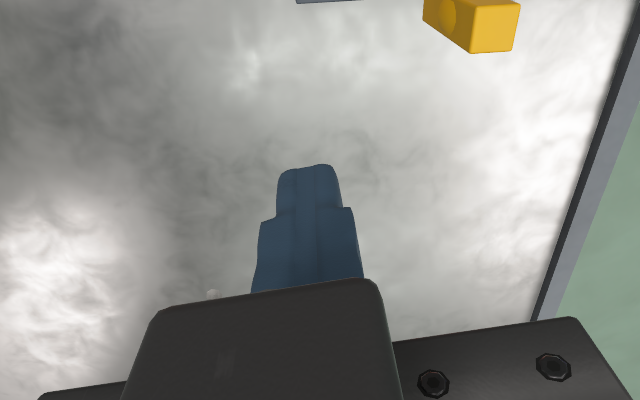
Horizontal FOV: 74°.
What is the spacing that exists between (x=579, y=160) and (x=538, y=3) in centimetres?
22.1

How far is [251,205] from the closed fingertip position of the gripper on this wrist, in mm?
403

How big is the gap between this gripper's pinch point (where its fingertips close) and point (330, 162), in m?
0.37

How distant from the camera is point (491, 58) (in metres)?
0.47

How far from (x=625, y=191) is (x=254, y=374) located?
2115mm

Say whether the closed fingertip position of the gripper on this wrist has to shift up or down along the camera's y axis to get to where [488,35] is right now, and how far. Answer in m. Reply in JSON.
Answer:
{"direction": "up", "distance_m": 0.100}

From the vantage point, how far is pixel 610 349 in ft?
7.72

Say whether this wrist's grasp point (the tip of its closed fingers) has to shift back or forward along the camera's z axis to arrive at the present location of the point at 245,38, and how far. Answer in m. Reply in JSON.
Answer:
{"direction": "forward", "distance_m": 0.280}

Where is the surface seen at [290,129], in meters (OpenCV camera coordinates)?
(-0.034, -0.082, 0.498)

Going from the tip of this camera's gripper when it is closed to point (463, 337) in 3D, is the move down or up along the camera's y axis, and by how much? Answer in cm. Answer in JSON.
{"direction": "down", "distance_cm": 2.3}

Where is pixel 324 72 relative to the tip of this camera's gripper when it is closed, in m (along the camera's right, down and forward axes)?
(0.008, -0.138, 0.306)

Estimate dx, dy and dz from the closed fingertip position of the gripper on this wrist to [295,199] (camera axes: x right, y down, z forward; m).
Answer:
(-0.005, 0.000, -0.025)

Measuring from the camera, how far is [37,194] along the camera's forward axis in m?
0.52

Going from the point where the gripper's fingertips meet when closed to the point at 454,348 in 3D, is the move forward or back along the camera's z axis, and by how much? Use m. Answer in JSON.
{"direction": "back", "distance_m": 0.089}

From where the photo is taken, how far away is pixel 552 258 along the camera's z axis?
0.65m

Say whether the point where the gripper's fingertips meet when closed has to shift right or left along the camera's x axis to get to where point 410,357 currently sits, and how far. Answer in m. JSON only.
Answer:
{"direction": "right", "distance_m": 0.017}

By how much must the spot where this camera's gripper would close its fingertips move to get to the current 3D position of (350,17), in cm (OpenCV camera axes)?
(3.4, -18.6, 27.7)

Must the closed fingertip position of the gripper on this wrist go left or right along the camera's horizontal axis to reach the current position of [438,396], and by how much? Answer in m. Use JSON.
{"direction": "right", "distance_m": 0.020}

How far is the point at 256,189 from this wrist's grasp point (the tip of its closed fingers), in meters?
0.39

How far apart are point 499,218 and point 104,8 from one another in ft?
1.77
